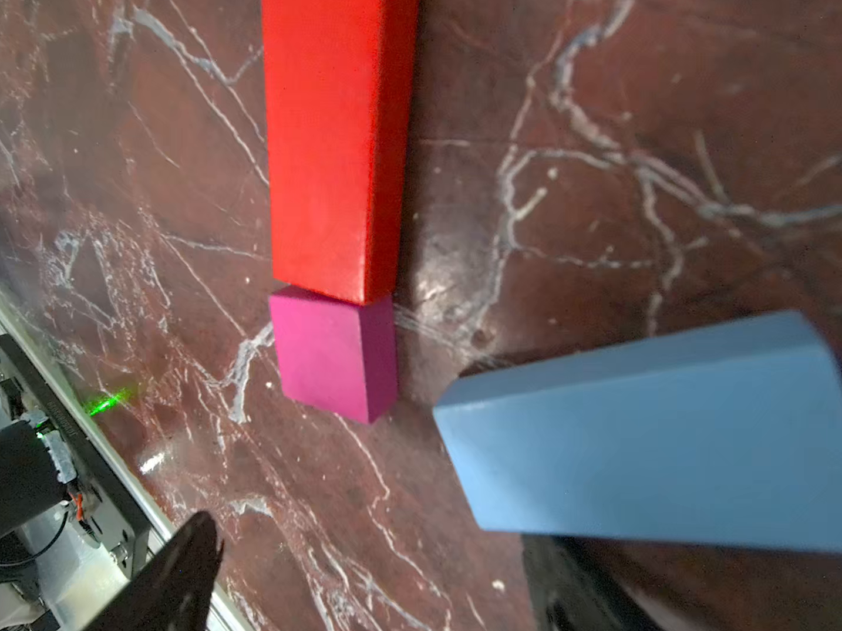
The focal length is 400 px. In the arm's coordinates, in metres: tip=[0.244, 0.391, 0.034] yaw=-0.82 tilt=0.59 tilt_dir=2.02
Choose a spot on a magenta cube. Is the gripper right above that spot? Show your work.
Magenta cube: pixel (332, 356)
Where the gripper would land: (415, 470)
Error right in the image ≈ -0.015 m
Error up in the image ≈ 0.036 m
Image right, in the arm's axes = (cos(yaw), sin(yaw)) = (cos(-0.82), sin(-0.82)) = (0.682, -0.731)
Image up, in the arm's axes = (-sin(yaw), cos(yaw)) = (0.731, 0.682)
Move = error right × image right + error up × image up = -0.015 × (0.682, -0.731) + 0.036 × (0.731, 0.682) = (0.016, 0.036) m
Goal = tip + move = (0.244, 0.391) + (0.016, 0.036) = (0.260, 0.427) m
Length of the move = √(0.016² + 0.036²) = 0.039 m
Lined up (within 0.02 m)? 0.039 ≥ 0.02, so no
